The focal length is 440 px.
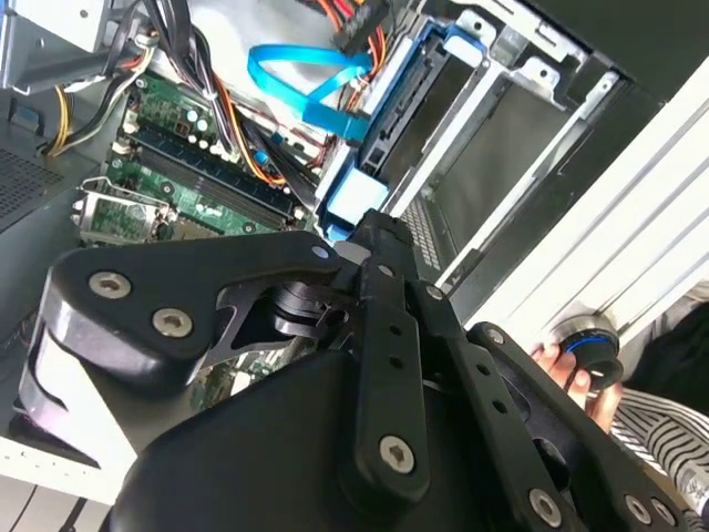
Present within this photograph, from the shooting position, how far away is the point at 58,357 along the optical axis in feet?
0.221

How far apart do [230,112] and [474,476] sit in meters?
0.269

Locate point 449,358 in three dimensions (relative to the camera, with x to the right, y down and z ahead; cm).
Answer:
(2.1, 2.1, 9.7)

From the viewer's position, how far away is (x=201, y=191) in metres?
0.363

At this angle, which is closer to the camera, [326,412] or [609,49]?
[326,412]

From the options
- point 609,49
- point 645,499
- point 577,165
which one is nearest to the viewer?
point 645,499

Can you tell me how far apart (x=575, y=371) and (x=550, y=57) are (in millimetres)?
343

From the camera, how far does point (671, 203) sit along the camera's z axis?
1.281 ft

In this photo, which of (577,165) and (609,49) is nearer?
(609,49)

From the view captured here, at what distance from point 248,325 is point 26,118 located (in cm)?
36.5

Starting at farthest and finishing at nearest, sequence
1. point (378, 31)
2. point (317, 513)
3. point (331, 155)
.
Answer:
point (331, 155)
point (378, 31)
point (317, 513)

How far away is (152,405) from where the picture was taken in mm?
68

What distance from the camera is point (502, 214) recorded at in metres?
0.214

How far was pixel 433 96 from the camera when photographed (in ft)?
0.658

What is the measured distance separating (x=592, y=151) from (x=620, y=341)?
363 mm

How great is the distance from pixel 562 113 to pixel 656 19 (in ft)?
0.164

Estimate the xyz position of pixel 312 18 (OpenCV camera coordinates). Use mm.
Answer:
(-29, -180, 319)

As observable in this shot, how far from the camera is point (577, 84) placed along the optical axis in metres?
0.181

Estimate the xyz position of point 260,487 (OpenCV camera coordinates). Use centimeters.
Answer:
(-1.2, 2.9, 5.7)

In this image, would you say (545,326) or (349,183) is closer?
(349,183)

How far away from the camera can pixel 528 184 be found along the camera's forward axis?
0.674 feet

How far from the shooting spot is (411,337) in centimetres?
9.2

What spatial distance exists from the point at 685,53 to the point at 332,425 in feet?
0.646
